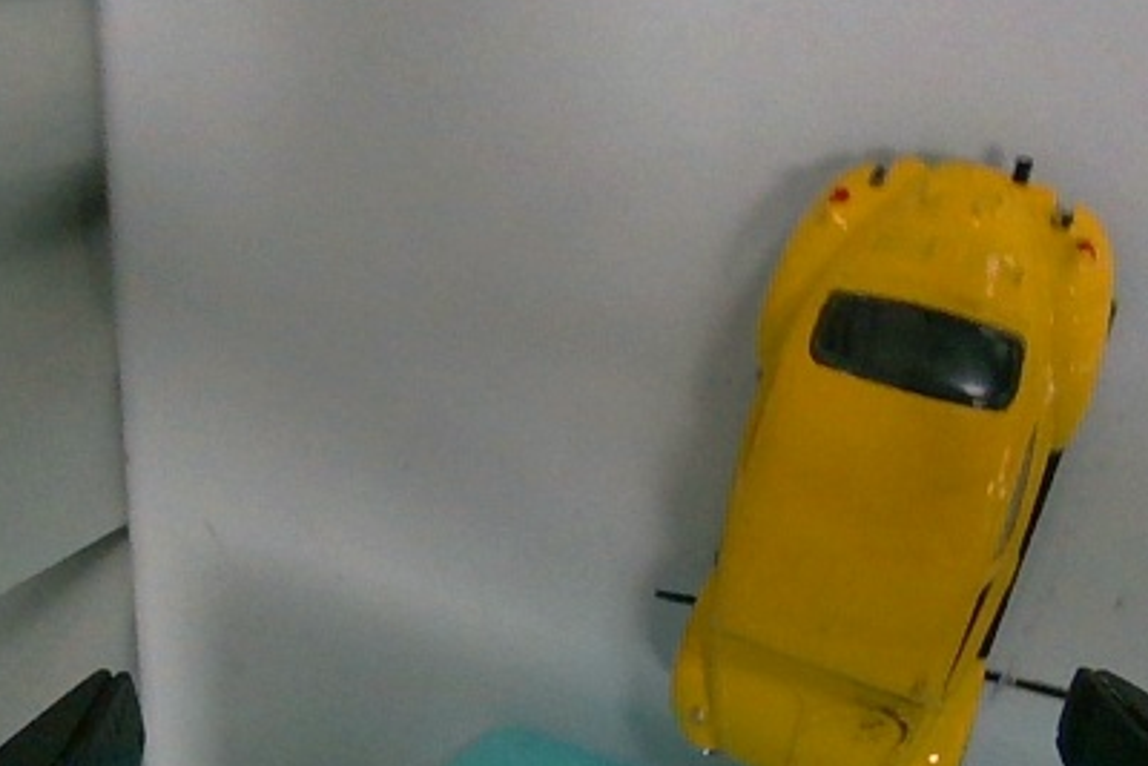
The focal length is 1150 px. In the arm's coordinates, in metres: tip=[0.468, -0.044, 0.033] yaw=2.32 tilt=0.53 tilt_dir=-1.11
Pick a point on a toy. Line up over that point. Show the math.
Toy: pixel (896, 474)
Spot straight below the gripper: (791, 433)
Offset right in the picture ≈ 0.016 m
Offset up in the picture ≈ -0.002 m
Picture right, in the arm's axes = (cos(yaw), sin(yaw)) = (cos(2.32), sin(2.32)) = (-0.681, 0.732)
Picture up, in the arm's axes = (-sin(yaw), cos(yaw)) = (-0.732, -0.681)
Move = offset right × picture right + offset up × picture up = 0.016 × (-0.681, 0.732) + (-0.002) × (-0.732, -0.681) = (-0.009, 0.013) m
New position = tip + move = (0.468, -0.044) + (-0.009, 0.013) = (0.459, -0.031) m
Distance to move = √((-0.009)² + 0.013²) = 0.016 m
Lined up before moving (within 0.02 m)? 0.016 < 0.02, so yes
